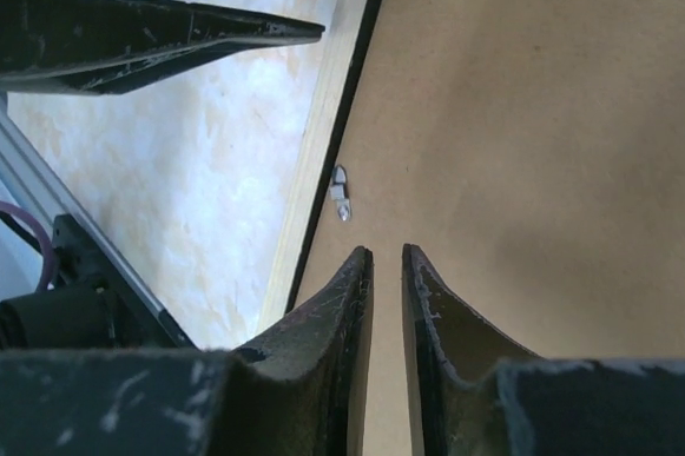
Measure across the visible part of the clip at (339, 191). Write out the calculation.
True span: about 2.3 cm
Endpoints: (336, 166), (343, 220)
Apparent span = sqrt((343 - 336)^2 + (220 - 166)^2) = 54 px
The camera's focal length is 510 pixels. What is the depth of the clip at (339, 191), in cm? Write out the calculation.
Depth = focal length * true span / apparent span = 510 * 2.3 / 54 = 21.7 cm
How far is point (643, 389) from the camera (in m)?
0.032
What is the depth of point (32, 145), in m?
0.459
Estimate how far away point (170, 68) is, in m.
0.179
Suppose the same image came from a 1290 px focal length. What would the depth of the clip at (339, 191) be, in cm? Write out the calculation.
Depth = focal length * true span / apparent span = 1290 * 2.3 / 54 = 54.9 cm
